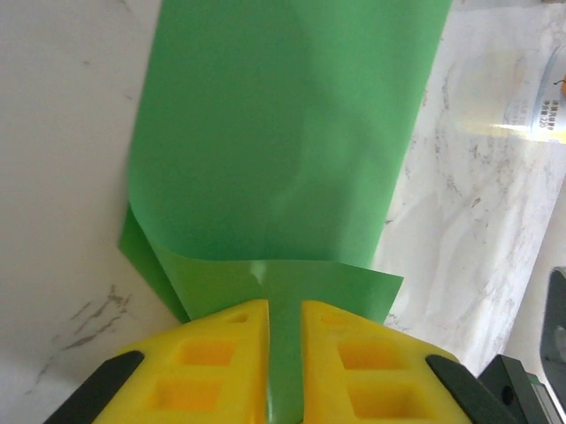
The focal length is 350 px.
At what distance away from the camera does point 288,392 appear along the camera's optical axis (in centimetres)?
10.9

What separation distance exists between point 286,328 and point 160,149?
63 millimetres

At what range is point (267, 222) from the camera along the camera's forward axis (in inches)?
3.45

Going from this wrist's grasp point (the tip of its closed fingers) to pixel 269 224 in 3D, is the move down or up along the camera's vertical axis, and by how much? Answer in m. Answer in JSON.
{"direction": "up", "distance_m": 0.026}

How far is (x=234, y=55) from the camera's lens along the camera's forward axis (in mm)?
70

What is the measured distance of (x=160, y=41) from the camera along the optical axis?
6.1 cm

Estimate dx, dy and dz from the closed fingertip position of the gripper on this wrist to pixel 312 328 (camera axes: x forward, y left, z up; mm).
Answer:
(-22, -6, 5)

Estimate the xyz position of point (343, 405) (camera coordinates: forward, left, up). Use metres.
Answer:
(0.050, -0.009, -0.028)

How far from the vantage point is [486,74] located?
177 mm

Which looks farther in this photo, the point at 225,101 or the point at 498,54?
the point at 498,54

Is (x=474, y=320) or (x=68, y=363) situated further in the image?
(x=474, y=320)

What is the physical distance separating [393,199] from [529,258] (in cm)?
45.4

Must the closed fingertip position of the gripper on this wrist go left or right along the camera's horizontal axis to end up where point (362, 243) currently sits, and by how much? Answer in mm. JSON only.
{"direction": "right", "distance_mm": 28}

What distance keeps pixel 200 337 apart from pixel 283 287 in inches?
1.21

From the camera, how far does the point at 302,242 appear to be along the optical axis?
99 mm

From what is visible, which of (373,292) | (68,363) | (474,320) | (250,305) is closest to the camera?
(68,363)

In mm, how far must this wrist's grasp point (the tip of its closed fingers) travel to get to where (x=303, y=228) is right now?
25

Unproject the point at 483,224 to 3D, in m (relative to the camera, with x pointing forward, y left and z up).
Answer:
(0.250, -0.146, -0.010)

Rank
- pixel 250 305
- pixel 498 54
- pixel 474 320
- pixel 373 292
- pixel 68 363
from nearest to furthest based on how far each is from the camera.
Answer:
pixel 68 363
pixel 250 305
pixel 373 292
pixel 498 54
pixel 474 320

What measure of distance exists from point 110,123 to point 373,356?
66mm

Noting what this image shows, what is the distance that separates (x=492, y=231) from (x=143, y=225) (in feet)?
0.939

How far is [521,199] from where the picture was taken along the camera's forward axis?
0.324 metres

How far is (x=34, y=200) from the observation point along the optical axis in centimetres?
5.4

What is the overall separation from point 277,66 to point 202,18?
0.019 m

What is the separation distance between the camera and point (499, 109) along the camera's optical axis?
20.7cm

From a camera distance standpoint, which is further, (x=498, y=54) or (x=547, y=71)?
(x=547, y=71)

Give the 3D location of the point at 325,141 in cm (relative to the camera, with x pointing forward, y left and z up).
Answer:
(9.5, -1.2, 1.9)
